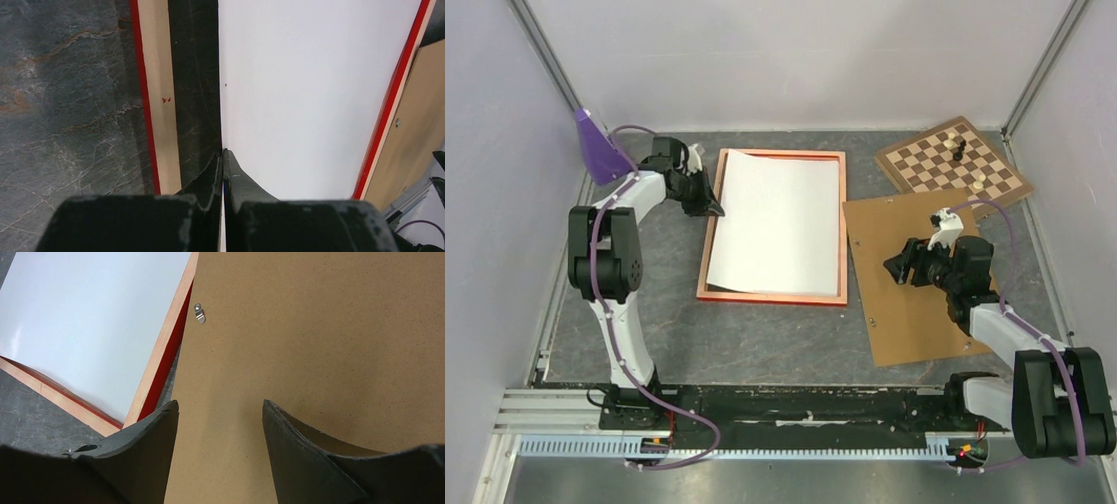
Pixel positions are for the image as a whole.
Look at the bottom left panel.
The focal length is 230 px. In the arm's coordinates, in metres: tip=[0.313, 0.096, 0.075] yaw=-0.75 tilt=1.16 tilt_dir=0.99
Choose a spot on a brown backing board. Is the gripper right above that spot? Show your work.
Brown backing board: pixel (314, 330)
Where the gripper would land: (242, 411)
Offset right in the picture ≈ 0.064 m
Offset up in the picture ≈ 0.060 m
Picture right, in the arm's axes = (cos(yaw), sin(yaw)) = (cos(-0.75), sin(-0.75)) = (0.732, -0.682)
Picture up, in the arm's axes = (-sin(yaw), cos(yaw)) = (0.682, 0.732)
Move = offset right * picture right + offset up * picture up = 0.064 * (0.732, -0.682) + 0.060 * (0.682, 0.732) = (0.088, 0.000) m
Goal = tip + move = (0.313, 0.096) + (0.088, 0.000) = (0.401, 0.096) m
Length of the move = sqrt(0.088^2 + 0.000^2) = 0.088 m
Lined up (within 0.02 m)? 0.088 >= 0.02, so no
